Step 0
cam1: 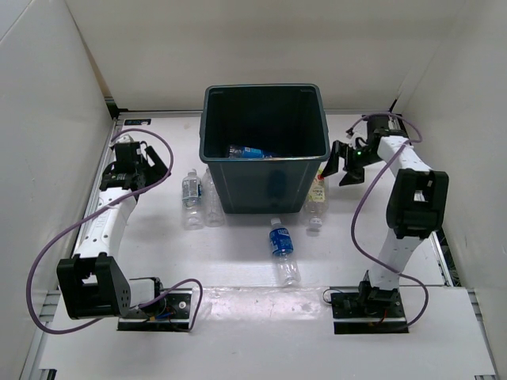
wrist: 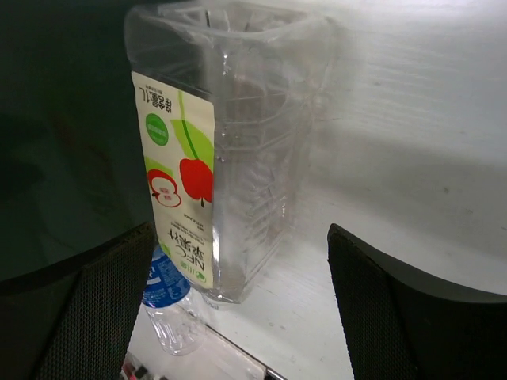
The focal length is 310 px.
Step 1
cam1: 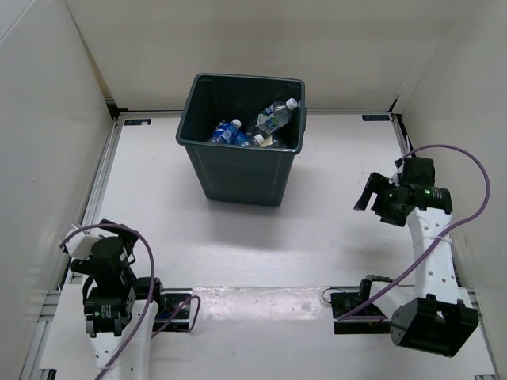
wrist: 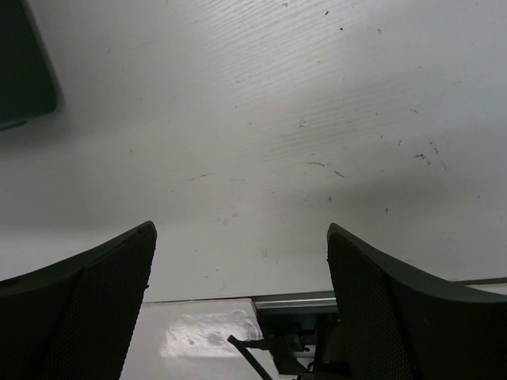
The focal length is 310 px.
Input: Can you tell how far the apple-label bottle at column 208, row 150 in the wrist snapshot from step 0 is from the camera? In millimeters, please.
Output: Around 138mm
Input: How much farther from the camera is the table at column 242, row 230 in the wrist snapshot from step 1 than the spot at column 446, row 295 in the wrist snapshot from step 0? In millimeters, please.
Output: 267mm
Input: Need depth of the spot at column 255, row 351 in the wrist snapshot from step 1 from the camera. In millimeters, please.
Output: Around 399mm
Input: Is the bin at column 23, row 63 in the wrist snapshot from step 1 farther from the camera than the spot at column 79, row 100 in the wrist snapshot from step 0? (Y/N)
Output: Y
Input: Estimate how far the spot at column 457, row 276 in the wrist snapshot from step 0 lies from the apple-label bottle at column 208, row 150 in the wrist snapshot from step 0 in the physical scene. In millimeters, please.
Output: Around 168mm
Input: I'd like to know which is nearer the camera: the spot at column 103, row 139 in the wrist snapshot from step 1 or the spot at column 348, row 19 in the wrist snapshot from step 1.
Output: The spot at column 348, row 19 in the wrist snapshot from step 1
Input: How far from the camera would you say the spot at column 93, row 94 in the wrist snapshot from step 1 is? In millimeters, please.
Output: Around 318mm
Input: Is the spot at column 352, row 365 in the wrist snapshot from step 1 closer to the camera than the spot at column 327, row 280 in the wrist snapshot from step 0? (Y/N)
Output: Y
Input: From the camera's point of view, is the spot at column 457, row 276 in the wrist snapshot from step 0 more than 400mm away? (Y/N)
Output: N
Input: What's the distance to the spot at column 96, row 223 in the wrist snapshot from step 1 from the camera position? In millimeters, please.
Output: Around 393mm
